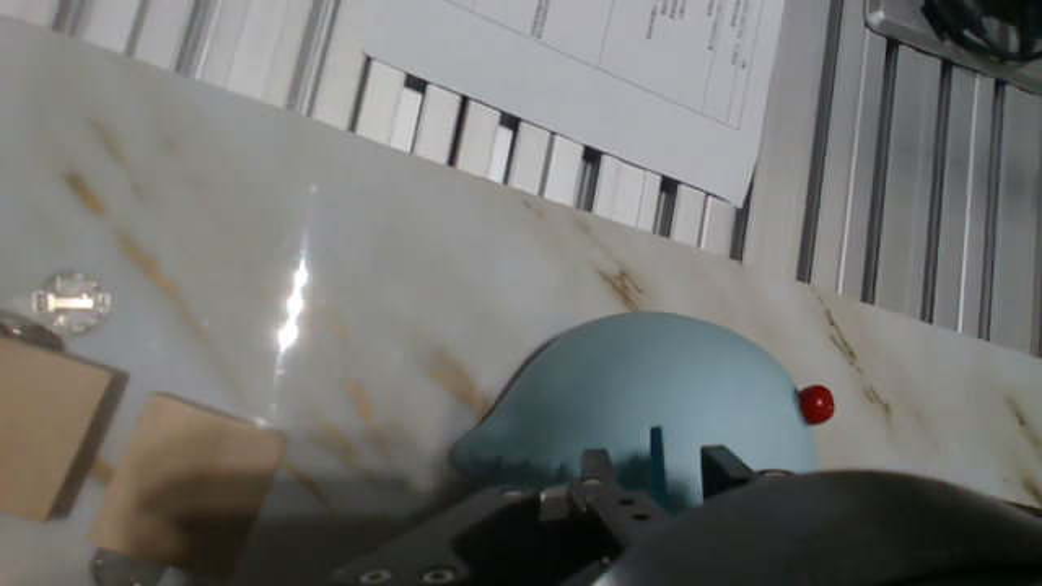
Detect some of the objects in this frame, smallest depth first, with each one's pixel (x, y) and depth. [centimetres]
1. wooden block: [57, 407], 23.4 cm
2. wooden block: [191, 482], 24.6 cm
3. red ball: [816, 402], 25.9 cm
4. light blue rounded object: [604, 383], 26.7 cm
5. white printed paper: [678, 90], 39.1 cm

